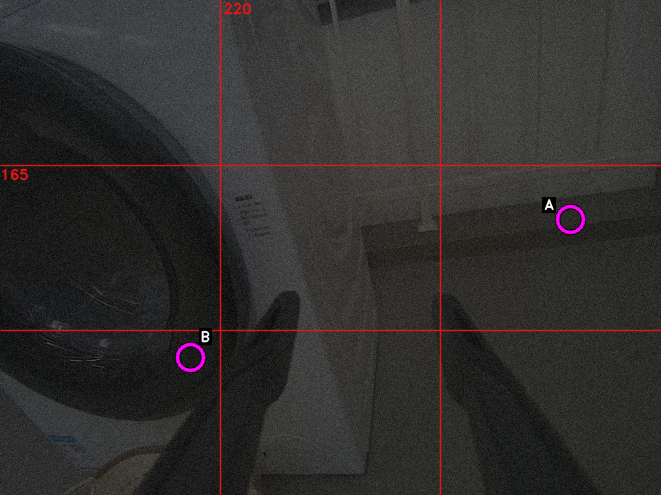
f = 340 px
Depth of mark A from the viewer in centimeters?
around 110.4 cm
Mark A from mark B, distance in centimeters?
around 122.4 cm
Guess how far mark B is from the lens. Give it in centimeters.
around 42.9 cm
